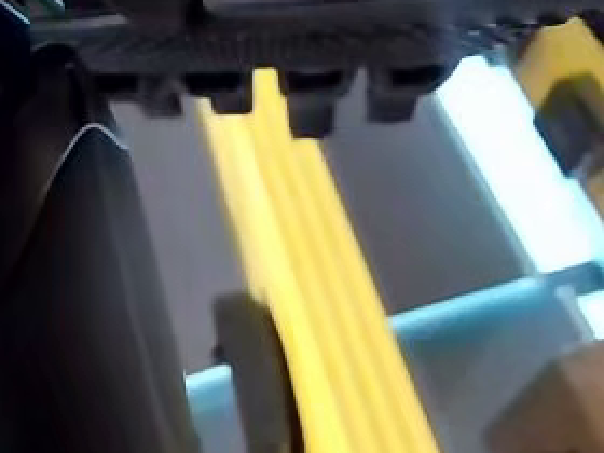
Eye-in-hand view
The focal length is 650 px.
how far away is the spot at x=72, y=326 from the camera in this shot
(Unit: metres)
Around 0.067 metres.
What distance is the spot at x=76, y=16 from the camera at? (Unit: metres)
Around 0.070 metres.
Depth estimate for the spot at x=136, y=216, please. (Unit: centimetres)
Around 8.5 centimetres.
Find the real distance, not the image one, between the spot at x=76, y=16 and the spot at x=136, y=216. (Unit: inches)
Around 1.1 inches.
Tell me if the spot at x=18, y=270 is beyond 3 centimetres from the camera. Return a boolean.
True
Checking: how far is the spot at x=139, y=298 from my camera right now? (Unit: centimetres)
Around 8.3 centimetres.
